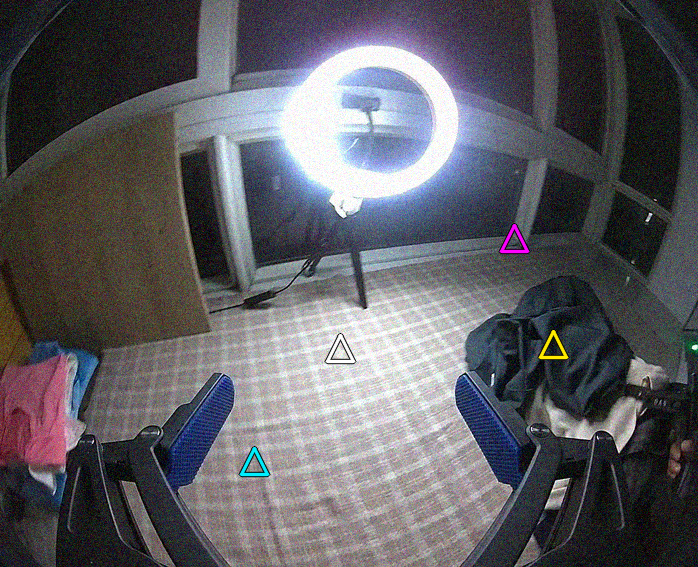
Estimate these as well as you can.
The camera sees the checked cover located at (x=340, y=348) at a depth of seventeen inches.
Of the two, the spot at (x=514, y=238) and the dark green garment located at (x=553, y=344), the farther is the spot at (x=514, y=238).
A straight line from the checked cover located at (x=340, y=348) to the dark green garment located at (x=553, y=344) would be thirteen inches long.
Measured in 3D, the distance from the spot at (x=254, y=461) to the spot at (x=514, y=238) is thirty-eight inches.
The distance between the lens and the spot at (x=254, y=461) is eleven inches.
